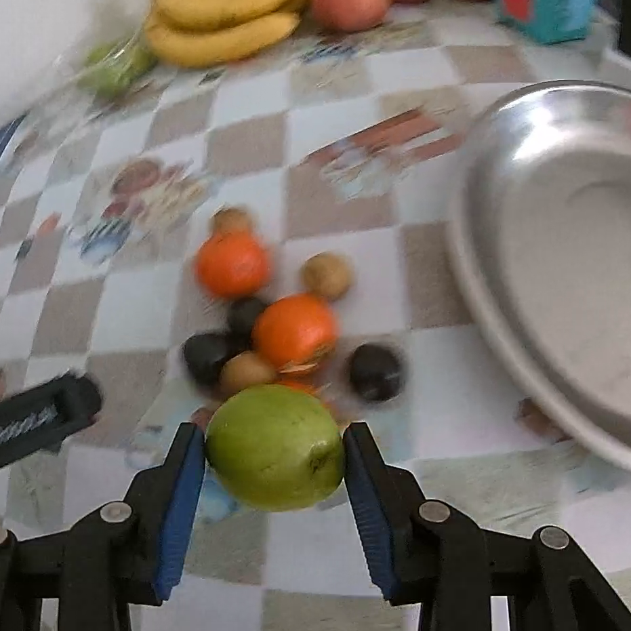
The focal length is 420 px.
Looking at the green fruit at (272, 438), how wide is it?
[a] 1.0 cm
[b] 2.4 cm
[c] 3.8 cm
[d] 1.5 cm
[c]
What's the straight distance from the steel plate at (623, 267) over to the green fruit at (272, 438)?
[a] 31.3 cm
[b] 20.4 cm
[b]
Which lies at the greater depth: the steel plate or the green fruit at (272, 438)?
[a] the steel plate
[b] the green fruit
[a]
